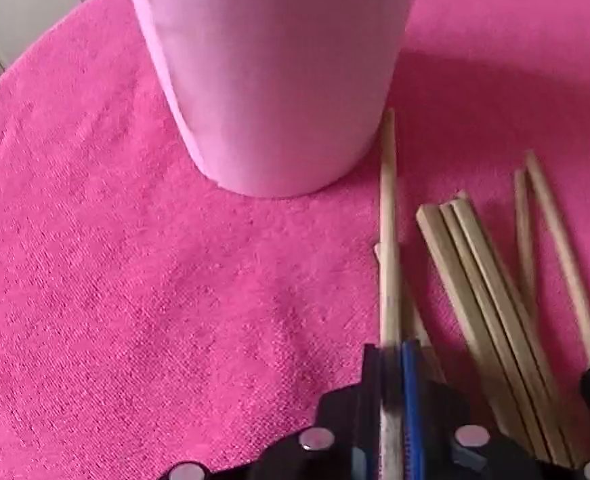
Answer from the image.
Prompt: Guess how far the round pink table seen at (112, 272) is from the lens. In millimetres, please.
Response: 141

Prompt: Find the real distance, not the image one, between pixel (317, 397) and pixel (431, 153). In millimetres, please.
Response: 100

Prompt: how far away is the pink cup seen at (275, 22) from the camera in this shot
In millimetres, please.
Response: 78

